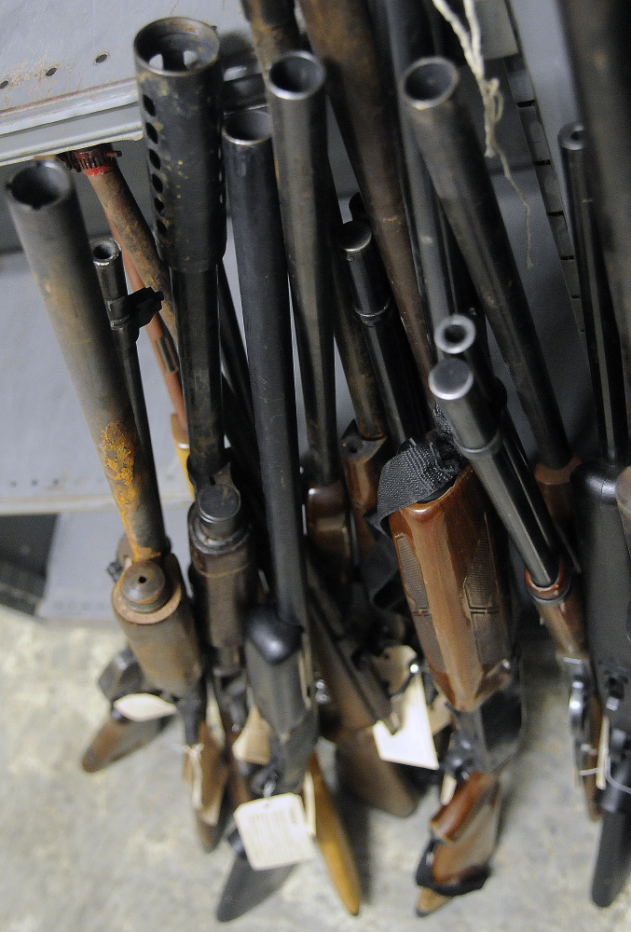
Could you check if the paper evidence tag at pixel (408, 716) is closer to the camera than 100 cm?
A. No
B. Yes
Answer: A.
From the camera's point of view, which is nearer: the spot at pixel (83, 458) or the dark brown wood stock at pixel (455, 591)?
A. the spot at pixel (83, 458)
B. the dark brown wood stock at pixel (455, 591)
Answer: B.
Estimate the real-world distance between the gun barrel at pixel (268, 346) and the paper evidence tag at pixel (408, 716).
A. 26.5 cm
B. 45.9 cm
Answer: B.
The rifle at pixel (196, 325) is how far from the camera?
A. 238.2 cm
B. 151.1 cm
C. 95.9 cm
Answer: C.
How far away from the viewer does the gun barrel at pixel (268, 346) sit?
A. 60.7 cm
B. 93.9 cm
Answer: B.
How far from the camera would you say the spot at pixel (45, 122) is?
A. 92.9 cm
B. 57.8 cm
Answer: A.
